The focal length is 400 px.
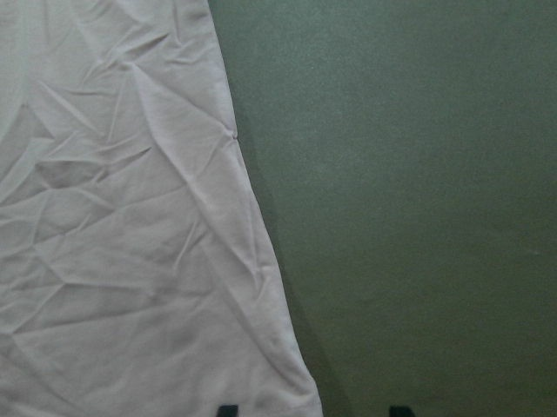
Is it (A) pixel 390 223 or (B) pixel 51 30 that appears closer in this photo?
(A) pixel 390 223

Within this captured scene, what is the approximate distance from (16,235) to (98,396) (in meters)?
0.09

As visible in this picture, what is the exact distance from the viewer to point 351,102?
20.3cm

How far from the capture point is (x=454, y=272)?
17.1cm

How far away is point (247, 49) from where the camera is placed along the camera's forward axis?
0.726 feet

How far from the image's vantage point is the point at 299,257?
7.10 inches

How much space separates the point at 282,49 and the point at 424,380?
17.5 cm

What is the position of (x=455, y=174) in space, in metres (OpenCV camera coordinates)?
(0.081, -0.015, 0.185)

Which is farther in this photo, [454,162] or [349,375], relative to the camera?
[454,162]

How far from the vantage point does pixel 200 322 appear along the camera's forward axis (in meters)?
0.18

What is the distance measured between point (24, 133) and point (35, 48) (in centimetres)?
5.8

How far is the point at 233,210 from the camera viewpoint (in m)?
0.19

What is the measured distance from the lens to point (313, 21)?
0.22 meters

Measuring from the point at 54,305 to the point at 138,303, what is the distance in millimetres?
41

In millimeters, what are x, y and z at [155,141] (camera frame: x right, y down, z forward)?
(-64, -34, 207)

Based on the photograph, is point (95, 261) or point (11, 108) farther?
point (11, 108)

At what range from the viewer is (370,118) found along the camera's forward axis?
19.9 cm

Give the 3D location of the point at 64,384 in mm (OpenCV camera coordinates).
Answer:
(-93, 77, 174)

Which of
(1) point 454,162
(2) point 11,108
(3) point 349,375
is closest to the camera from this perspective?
(3) point 349,375

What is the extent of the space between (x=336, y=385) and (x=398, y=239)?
6.7cm

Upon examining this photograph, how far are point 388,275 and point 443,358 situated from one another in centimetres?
3.8

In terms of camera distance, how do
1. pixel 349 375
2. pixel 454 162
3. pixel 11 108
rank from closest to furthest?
1. pixel 349 375
2. pixel 454 162
3. pixel 11 108

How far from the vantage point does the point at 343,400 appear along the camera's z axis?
0.16 metres
